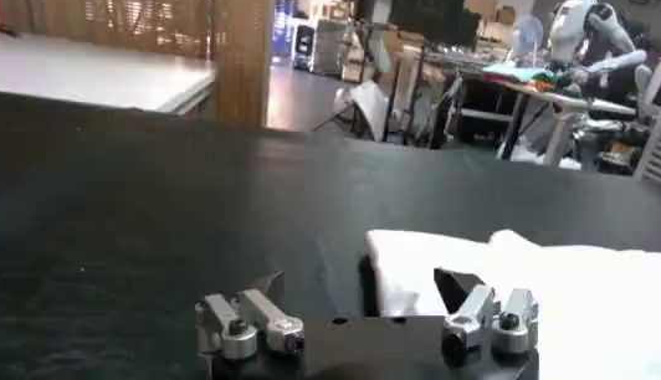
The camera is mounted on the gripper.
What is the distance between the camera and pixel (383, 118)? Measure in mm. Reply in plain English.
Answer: The camera is 3627 mm from pixel (383, 118).
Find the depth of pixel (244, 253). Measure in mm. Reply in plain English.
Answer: It's about 315 mm away.
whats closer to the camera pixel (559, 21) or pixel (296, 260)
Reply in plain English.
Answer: Pixel (296, 260) is closer.
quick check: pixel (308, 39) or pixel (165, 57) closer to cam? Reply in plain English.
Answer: Looks like pixel (165, 57).
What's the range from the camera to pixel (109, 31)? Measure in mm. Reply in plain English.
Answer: 1183 mm or so.
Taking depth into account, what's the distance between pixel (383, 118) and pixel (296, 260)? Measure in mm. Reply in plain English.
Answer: Just about 3417 mm.
